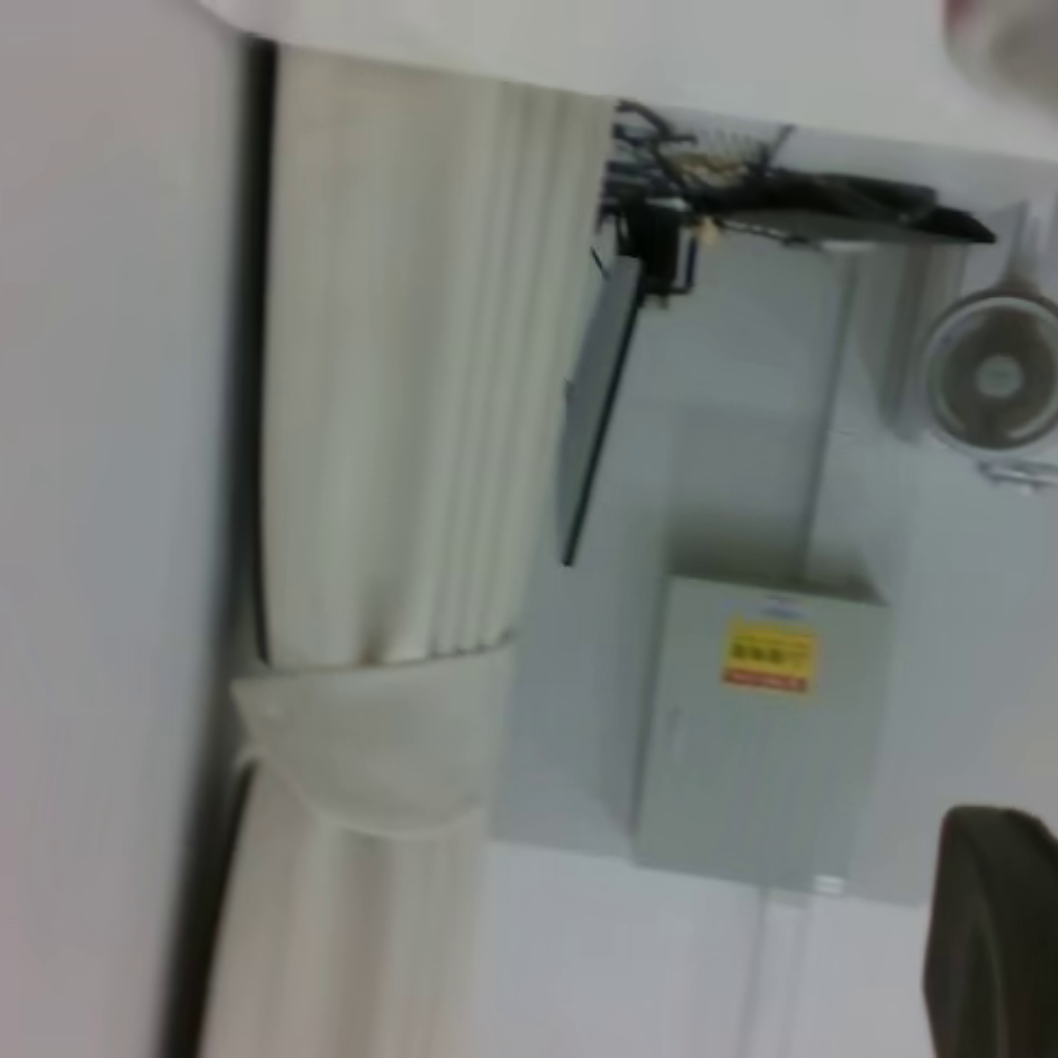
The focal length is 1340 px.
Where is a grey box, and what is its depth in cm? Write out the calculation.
Location: (765, 730)
Edges: (739, 881), (782, 588)
Size in the image = √((782 - 739)² + (881 - 588)²) = 296 px
Real size ≈ 76.4 cm
Distance = focal length · real size / size in the image = 1340 · 76.4 / 296 = 345.9 cm
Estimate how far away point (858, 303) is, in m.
3.33
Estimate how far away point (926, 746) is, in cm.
341.6
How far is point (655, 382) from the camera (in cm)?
339.0
